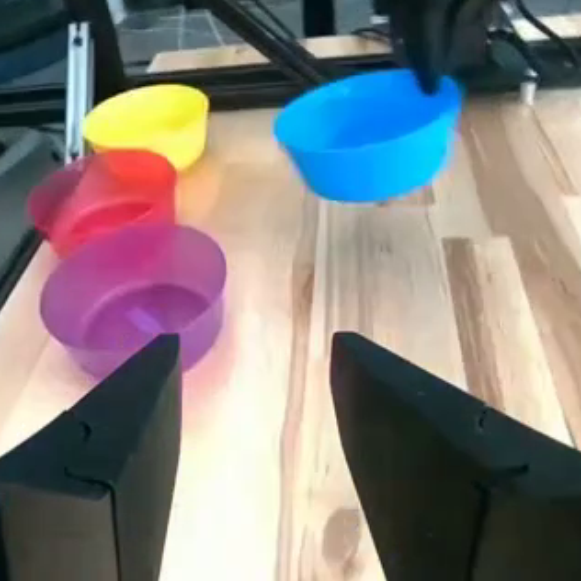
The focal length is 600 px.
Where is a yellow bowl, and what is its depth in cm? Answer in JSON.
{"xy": [153, 120], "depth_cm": 60.0}
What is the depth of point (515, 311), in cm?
36.8
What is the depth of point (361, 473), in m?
0.091
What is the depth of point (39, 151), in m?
2.686
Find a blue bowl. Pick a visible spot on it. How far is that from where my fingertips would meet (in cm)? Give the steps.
Where the fingertips would meet: pixel (265, 356), depth: about 10.9 cm
Blue bowl: pixel (374, 166), depth: about 34.9 cm
Ahead = object depth - fingertip depth = 34.9 - 10.9 = 24.0 cm
Right of the fingertips: about 8.7 cm
Down from the fingertips: about -7.0 cm
Total distance = sqrt(ahead^2 + right^2 + down^2) = sqrt(24.0^2 + 8.7^2 + (-7.0)^2) = 26.5 cm
